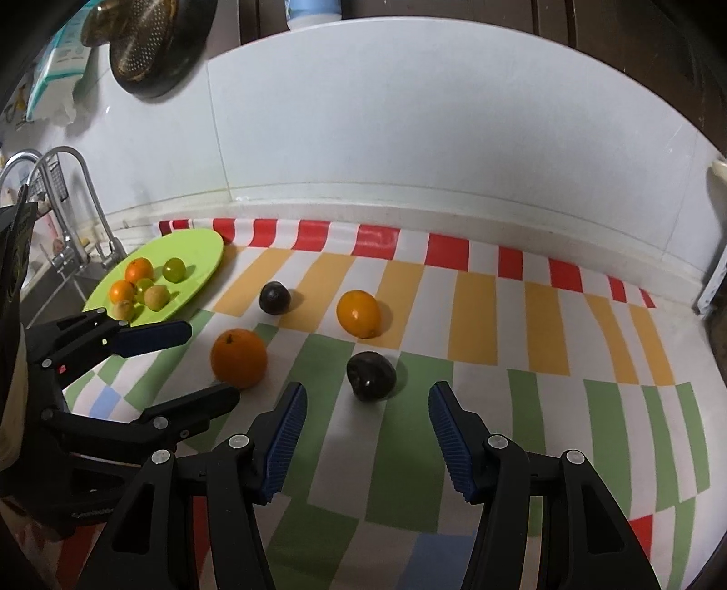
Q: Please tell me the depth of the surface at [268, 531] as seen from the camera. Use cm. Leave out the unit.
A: 10.7
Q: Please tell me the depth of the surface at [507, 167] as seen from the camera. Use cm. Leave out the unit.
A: 22.2
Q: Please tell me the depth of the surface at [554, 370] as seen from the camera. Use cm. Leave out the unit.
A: 17.2
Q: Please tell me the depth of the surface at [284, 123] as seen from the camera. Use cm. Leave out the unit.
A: 23.9
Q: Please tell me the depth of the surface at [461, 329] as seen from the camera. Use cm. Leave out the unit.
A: 20.6
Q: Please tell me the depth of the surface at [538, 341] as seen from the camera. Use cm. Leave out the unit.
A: 19.1
